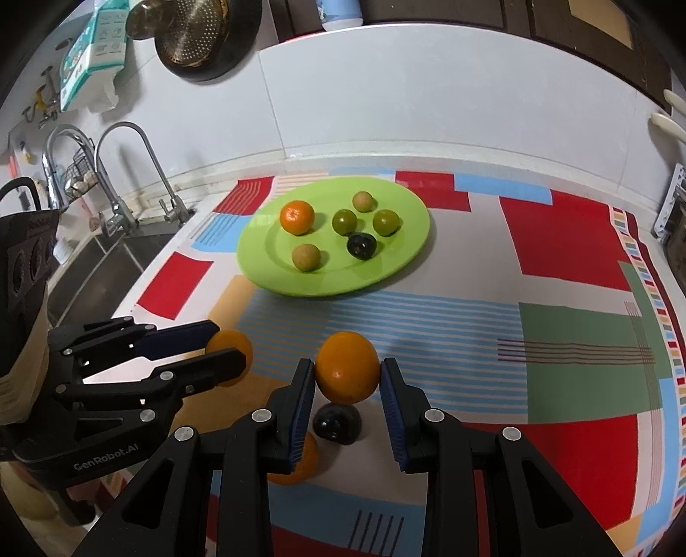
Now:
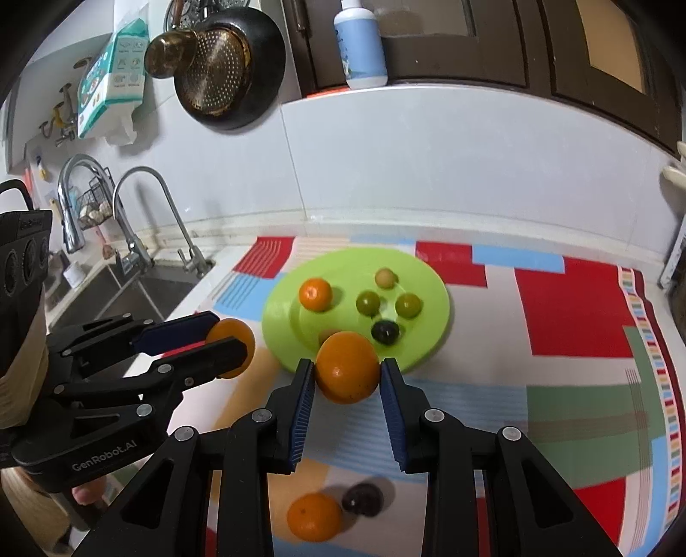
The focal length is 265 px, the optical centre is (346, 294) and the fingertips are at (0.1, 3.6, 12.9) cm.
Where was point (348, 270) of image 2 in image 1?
[326, 196]
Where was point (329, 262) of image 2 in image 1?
[308, 190]
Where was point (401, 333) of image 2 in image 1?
[378, 247]
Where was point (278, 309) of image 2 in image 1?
[255, 236]
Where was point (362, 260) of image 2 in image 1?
[340, 187]
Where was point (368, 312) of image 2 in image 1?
[345, 231]
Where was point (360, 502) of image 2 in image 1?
[332, 423]
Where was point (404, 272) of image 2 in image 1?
[382, 196]
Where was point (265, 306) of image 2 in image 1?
[242, 238]
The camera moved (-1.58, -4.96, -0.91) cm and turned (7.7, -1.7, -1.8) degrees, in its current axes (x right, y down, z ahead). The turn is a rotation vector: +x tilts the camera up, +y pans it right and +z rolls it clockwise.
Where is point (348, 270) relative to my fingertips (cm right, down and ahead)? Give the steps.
Match in image 1: (326, 196)
Lens distortion: too large to triangulate
Depth by eye ≈ 36.3 cm
Right of the camera = (x - centre x) * depth / focal length = (348 - 346) * 36.3 / 265 = 0.3 cm
Down from the camera = (y - centre y) * depth / focal length = (270 - 294) * 36.3 / 265 = -3.3 cm
Offset = (right, down, depth) - fingertips = (0.3, -3.3, 36.3) - (0.1, 3.6, 12.9) = (0.2, -6.9, 23.4) cm
Between the fingers? no
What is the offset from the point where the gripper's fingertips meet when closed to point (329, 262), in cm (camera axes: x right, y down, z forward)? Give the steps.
Match in image 1: (308, 190)
Lens distortion: too large to triangulate
Depth by eye ≈ 37.4 cm
Right of the camera ≈ -2.5 cm
Down from the camera ≈ -4.7 cm
Offset = (right, down, depth) - fingertips = (-2.5, -4.7, 37.4) - (0.1, 3.6, 12.9) = (-2.6, -8.3, 24.5) cm
Between the fingers? no
